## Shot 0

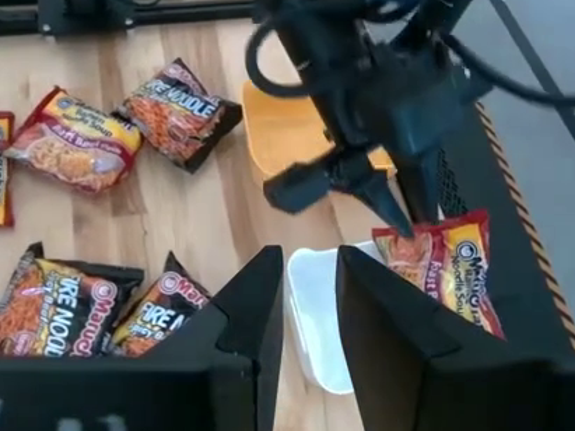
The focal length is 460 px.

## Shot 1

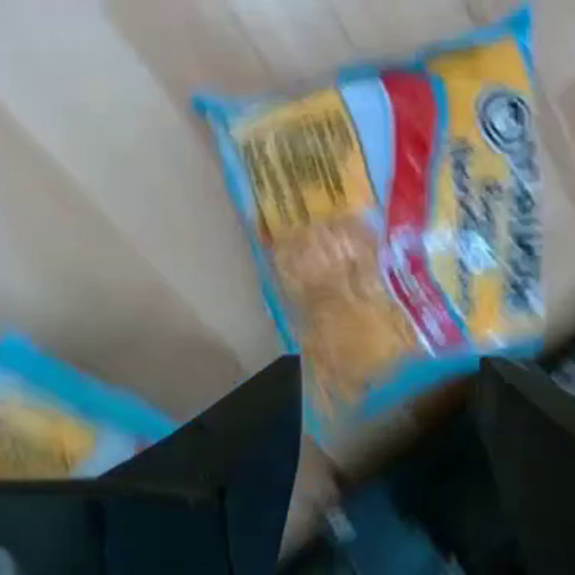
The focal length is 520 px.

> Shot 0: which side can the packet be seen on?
Left.
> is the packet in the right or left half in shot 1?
Right.
